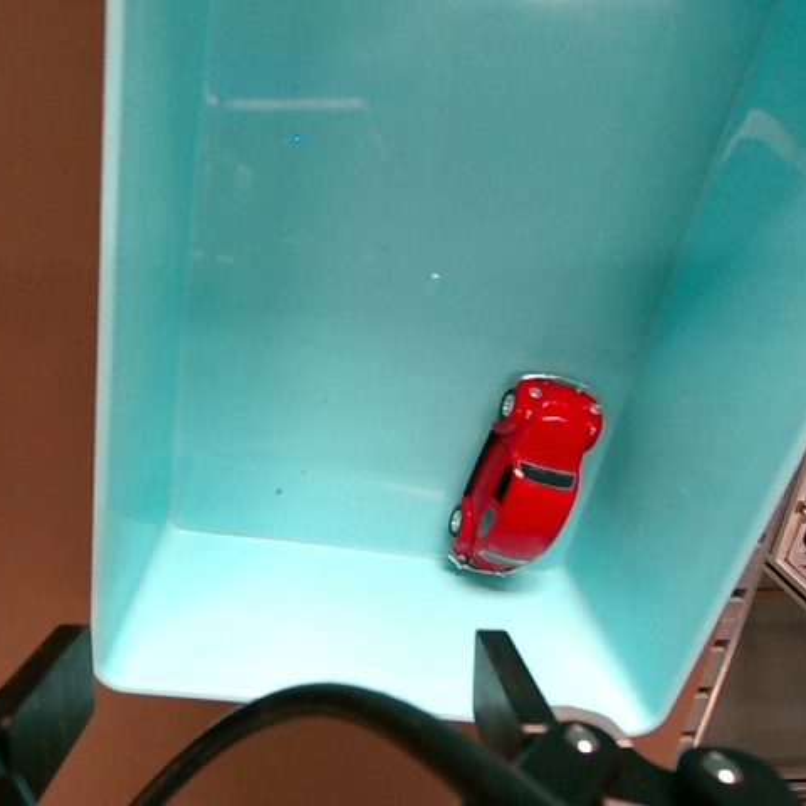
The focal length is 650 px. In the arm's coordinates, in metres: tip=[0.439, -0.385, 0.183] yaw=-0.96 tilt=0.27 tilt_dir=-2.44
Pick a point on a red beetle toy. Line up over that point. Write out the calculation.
Red beetle toy: pixel (531, 476)
Spot straight below the gripper: (296, 410)
Offset right in the picture ≈ 0.108 m
Offset up in the picture ≈ -0.025 m
Picture right, in the arm's axes = (cos(yaw), sin(yaw)) = (cos(-0.96), sin(-0.96)) = (0.574, -0.819)
Picture up, in the arm's axes = (-sin(yaw), cos(yaw)) = (0.819, 0.574)
Move = offset right * picture right + offset up * picture up = 0.108 * (0.574, -0.819) + (-0.025) * (0.819, 0.574) = (0.042, -0.103) m
Goal = tip + move = (0.439, -0.385) + (0.042, -0.103) = (0.481, -0.488) m
Length of the move = sqrt(0.042^2 + (-0.103)^2) = 0.111 m
Already lined up (within 0.02 m)? 0.111 >= 0.02, so no
